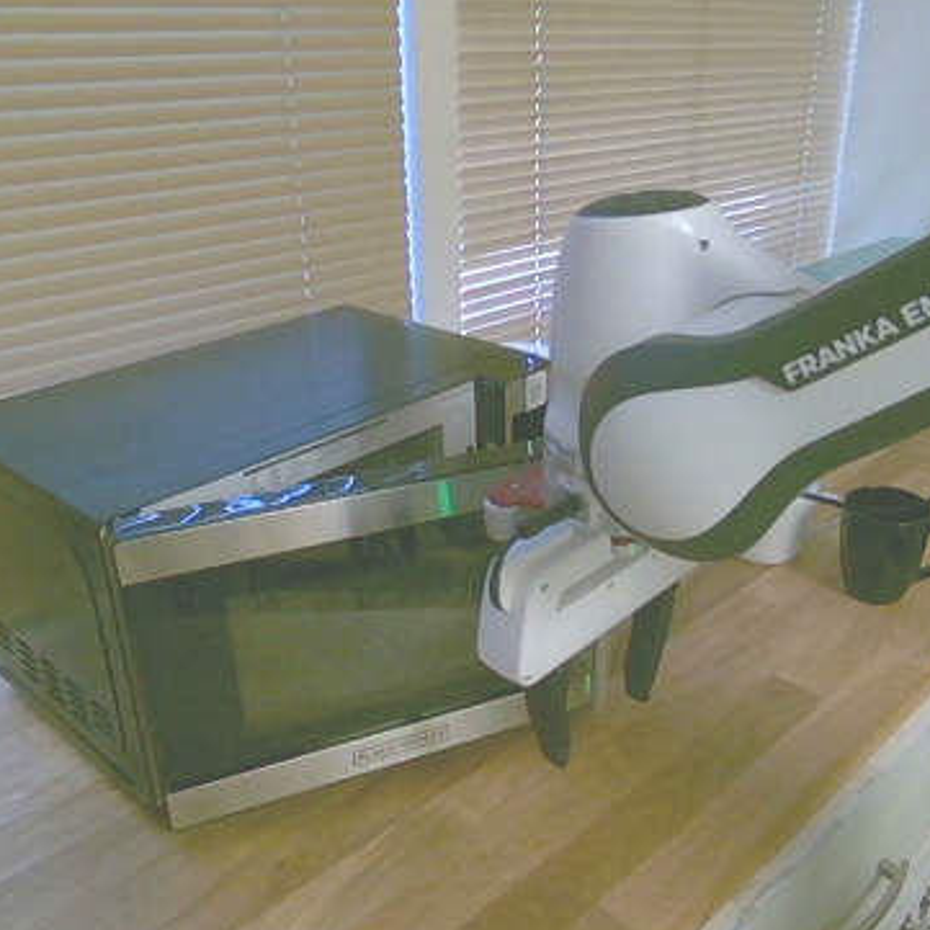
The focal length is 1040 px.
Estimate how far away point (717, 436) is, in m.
0.405
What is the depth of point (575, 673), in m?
0.617
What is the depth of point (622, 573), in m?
0.605
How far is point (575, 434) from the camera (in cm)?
55.4
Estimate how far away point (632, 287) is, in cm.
50.4
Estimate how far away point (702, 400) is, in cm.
40.7
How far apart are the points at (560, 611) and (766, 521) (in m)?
0.181
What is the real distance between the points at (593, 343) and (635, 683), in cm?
28.5
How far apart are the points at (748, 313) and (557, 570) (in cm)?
17.0
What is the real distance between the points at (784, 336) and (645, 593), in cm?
27.7
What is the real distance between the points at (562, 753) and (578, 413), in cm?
22.5
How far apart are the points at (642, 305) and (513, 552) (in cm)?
14.5
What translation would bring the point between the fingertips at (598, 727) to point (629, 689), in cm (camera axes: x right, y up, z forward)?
2.4, 2.0, 2.6
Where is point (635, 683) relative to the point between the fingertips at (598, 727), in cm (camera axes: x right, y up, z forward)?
2.7, 2.5, 2.1
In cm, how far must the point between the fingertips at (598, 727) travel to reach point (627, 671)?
4.5
